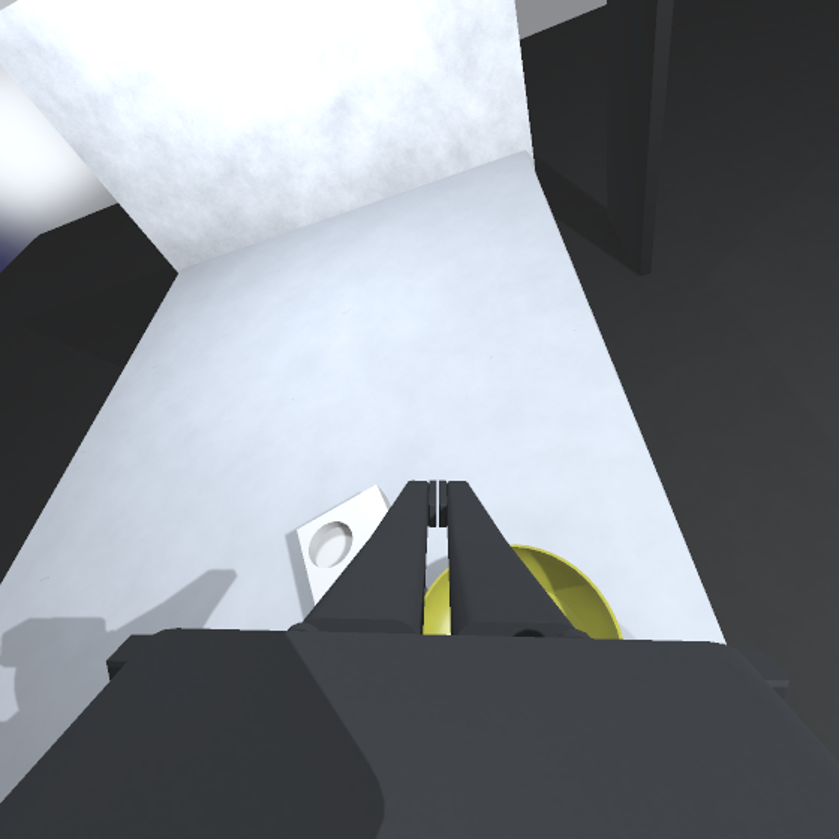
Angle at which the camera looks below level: 48 degrees
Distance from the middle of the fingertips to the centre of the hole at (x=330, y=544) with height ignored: 17.2 centimetres
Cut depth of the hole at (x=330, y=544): 1.1 centimetres
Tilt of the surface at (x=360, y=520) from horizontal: 0 degrees
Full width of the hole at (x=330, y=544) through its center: 4.1 centimetres
